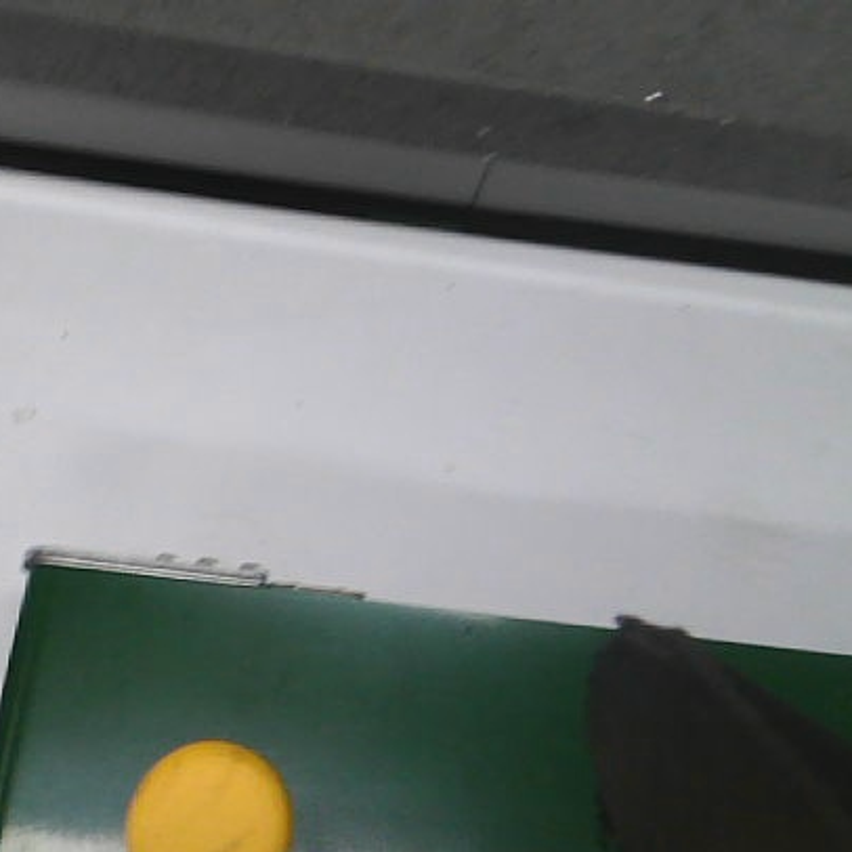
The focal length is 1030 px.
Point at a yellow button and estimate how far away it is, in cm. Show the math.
Position in the image: (210, 813)
Edges: (126, 829), (290, 829)
Size in the image = 290 - 126 = 164 px
Physical size ≈ 3.9 cm
Distance from the camera = focal length * physical size / size in the image = 1030 * 3.9 / 164 = 24.5 cm
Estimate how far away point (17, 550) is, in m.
0.40
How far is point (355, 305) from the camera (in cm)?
46.1
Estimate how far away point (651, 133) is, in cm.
40.4
